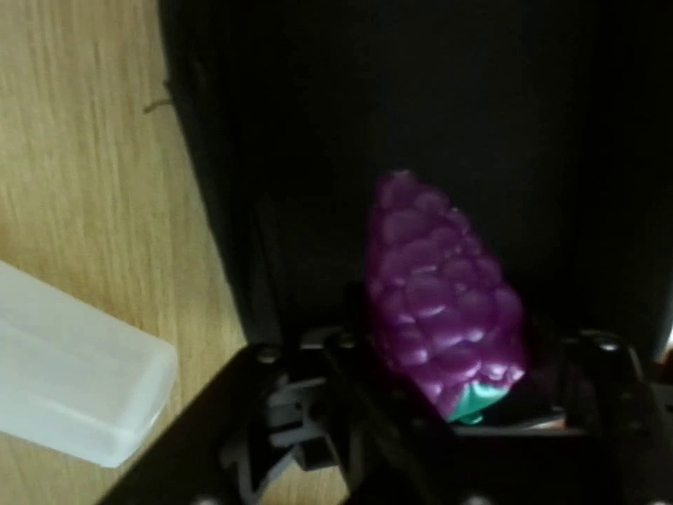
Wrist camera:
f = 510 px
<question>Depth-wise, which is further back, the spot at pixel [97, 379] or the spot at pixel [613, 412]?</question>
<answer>the spot at pixel [97, 379]</answer>
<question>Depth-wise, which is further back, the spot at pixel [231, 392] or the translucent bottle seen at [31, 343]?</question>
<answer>the translucent bottle seen at [31, 343]</answer>
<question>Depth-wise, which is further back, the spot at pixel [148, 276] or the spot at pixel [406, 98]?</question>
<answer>the spot at pixel [148, 276]</answer>
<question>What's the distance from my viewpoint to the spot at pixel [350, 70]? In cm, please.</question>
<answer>approx. 17 centimetres</answer>
